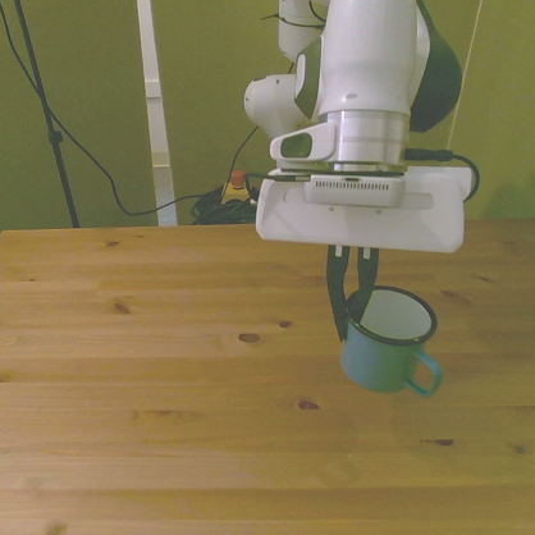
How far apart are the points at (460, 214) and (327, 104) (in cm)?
15.9
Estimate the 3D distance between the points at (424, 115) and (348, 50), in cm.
14.6
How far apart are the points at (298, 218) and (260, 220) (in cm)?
4.0
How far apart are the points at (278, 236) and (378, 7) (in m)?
0.225
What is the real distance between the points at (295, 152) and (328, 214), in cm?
6.8
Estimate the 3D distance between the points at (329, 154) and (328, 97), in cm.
5.5
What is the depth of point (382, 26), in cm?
44.1
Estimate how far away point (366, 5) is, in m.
0.442
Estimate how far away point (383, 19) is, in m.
0.440
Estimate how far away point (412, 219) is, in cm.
47.2
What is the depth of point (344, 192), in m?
0.492
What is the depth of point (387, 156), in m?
0.458
